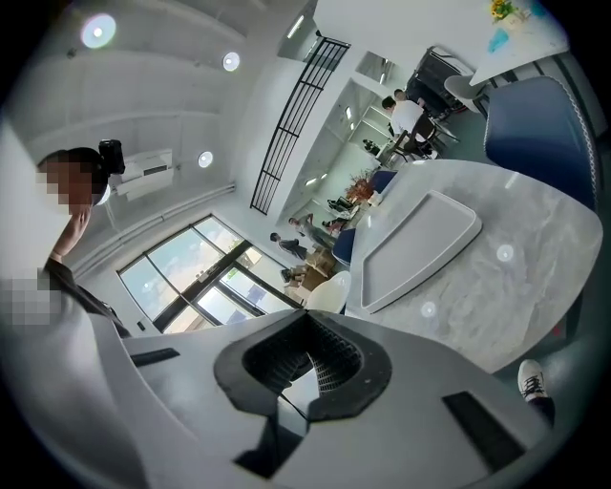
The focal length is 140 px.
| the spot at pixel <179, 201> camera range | 3447 millimetres |
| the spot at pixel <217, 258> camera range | 3539 millimetres |
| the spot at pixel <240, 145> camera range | 3894 millimetres |
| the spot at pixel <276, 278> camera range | 4026 millimetres |
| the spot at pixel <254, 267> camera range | 3937 millimetres |
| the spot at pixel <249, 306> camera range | 3161 millimetres |
